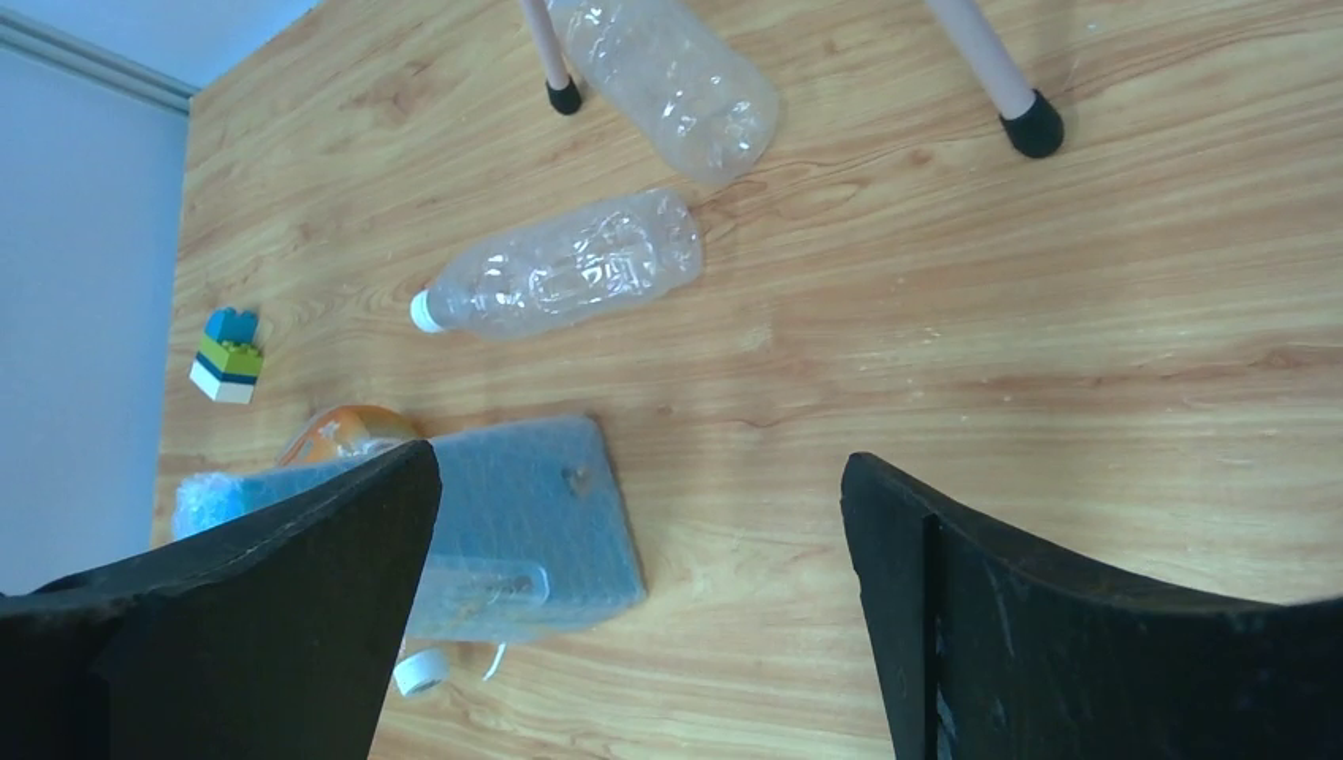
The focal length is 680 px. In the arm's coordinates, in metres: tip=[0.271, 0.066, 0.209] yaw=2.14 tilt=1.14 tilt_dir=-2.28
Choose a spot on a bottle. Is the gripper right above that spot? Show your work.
Bottle: at (570, 268)
Going straight down, the gripper lands at: (890, 477)
Error right in the picture ~ -0.142 m
Error up in the picture ~ 0.111 m
Picture right, in the arm's axes = (cos(yaw), sin(yaw)) = (cos(2.14), sin(2.14)) = (-0.539, 0.842)
Picture up, in the arm's axes = (-sin(yaw), cos(yaw)) = (-0.842, -0.539)
Move = error right * picture right + error up * picture up = -0.142 * (-0.539, 0.842) + 0.111 * (-0.842, -0.539) = (-0.017, -0.179) m
New position = tip + move = (0.271, 0.066) + (-0.017, -0.179) = (0.254, -0.113) m
Distance to move = sqrt((-0.017)**2 + (-0.179)**2) = 0.180 m
Lined up (within 0.02 m)? 0.180 >= 0.02, so no
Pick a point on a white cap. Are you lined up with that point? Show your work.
White cap: at (422, 317)
Going straight down, the gripper lands at: (890, 477)
Error right in the picture ~ -0.289 m
Error up in the picture ~ 0.112 m
Picture right, in the arm's axes = (cos(yaw), sin(yaw)) = (cos(2.14), sin(2.14)) = (-0.539, 0.842)
Picture up, in the arm's axes = (-sin(yaw), cos(yaw)) = (-0.842, -0.539)
Move = error right * picture right + error up * picture up = -0.289 * (-0.539, 0.842) + 0.112 * (-0.842, -0.539) = (0.061, -0.304) m
New position = tip + move = (0.271, 0.066) + (0.061, -0.304) = (0.332, -0.238) m
Distance to move = sqrt(0.061**2 + (-0.304)**2) = 0.310 m
Lined up (within 0.02 m)? 0.310 >= 0.02, so no
